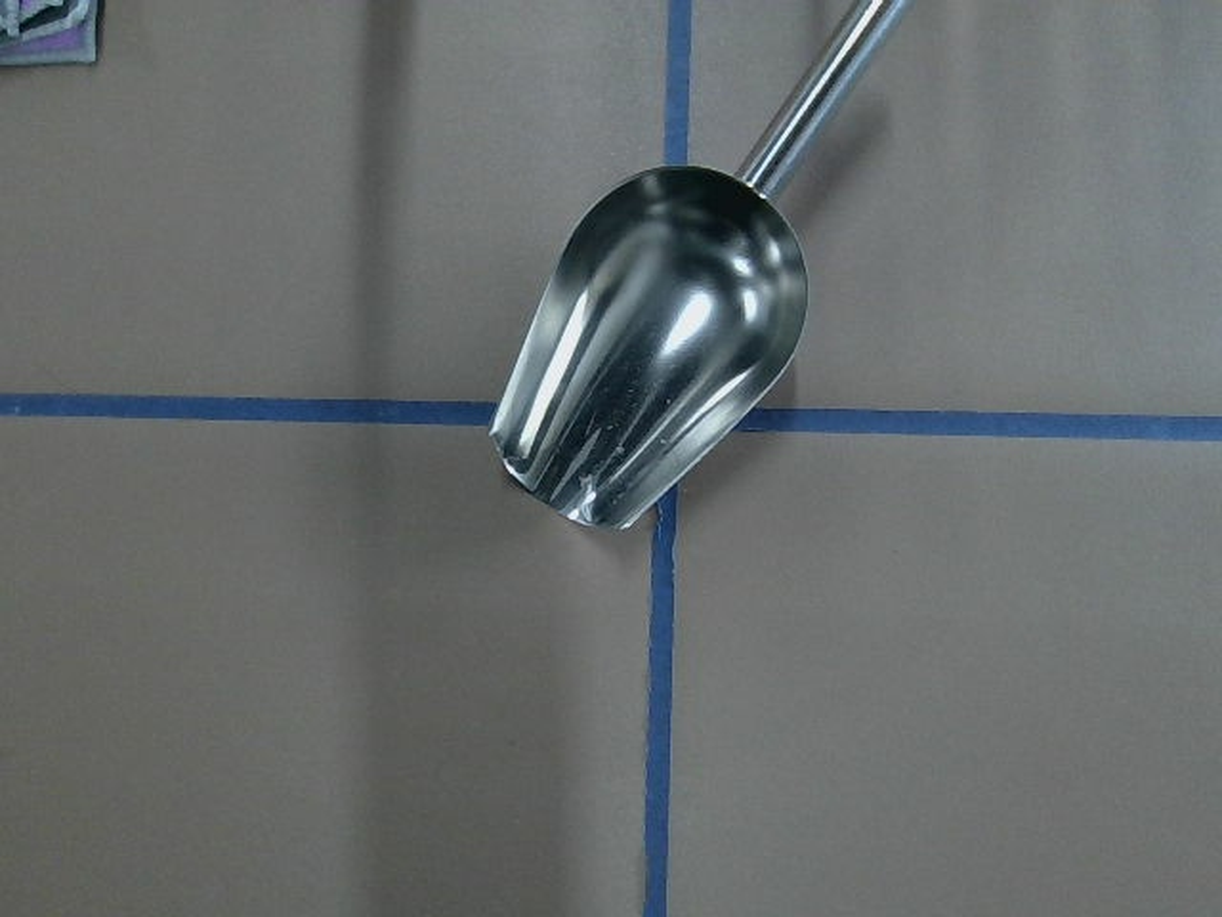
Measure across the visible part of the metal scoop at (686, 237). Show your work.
Physical span ≈ 8.5 cm
Endpoints: (600, 200), (807, 289)
Span in the image = √((807 − 600)² + (289 − 200)²) = 225 px
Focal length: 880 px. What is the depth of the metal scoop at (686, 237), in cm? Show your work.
Depth = focal length × physical span / span in the image = 880 × 8.5 / 225 = 33.2 cm
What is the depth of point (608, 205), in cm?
33.4
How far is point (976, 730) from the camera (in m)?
0.357
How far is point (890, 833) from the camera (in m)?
0.358
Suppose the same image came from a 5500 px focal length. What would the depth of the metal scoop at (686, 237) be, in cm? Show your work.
Depth = focal length × physical span / span in the image = 5500 × 8.5 / 225 = 207.8 cm
